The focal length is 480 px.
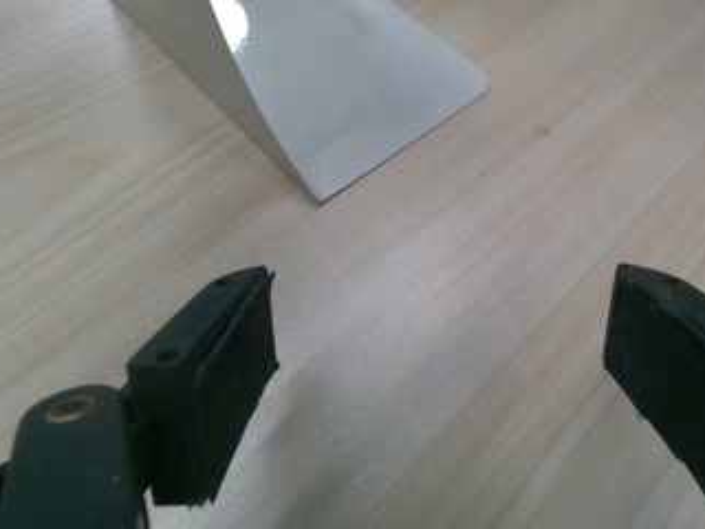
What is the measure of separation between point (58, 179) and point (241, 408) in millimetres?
117

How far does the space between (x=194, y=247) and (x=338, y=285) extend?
0.044 metres

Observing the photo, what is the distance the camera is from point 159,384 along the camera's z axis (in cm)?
6.6

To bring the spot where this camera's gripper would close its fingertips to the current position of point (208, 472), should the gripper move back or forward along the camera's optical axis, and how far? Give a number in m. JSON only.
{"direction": "back", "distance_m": 0.041}

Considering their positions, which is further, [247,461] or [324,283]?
[324,283]

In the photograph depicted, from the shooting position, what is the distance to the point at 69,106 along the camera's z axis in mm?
173

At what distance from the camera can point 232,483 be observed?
0.378 ft

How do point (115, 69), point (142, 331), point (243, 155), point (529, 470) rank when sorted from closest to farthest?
point (529, 470)
point (142, 331)
point (243, 155)
point (115, 69)

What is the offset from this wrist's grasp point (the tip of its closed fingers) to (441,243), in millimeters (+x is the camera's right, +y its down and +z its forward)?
(7, -14, 31)

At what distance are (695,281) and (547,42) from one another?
0.109 metres

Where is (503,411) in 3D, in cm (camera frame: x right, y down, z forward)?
(3.9, 3.8, 12.0)

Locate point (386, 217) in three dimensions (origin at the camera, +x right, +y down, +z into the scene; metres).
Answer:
(0.011, -0.015, 0.149)

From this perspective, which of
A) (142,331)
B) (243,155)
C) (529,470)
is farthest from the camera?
(243,155)

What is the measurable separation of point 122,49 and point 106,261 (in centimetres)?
9.2

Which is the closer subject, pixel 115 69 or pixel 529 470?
pixel 529 470

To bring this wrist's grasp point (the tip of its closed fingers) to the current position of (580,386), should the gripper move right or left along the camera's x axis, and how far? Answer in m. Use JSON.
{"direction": "right", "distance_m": 0.041}

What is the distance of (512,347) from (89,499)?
0.342 ft

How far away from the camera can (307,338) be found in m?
0.131

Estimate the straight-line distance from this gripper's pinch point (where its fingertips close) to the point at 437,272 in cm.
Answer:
2.8

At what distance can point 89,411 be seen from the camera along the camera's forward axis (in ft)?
0.211

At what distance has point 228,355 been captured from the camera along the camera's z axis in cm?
7.7

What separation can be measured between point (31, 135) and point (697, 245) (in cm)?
21.9

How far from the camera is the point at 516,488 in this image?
4.39 inches

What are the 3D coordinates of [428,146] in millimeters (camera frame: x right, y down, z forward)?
(26, -40, 161)

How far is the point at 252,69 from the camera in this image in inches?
7.05

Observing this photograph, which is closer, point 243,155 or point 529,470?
point 529,470

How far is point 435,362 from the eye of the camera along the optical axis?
0.415ft
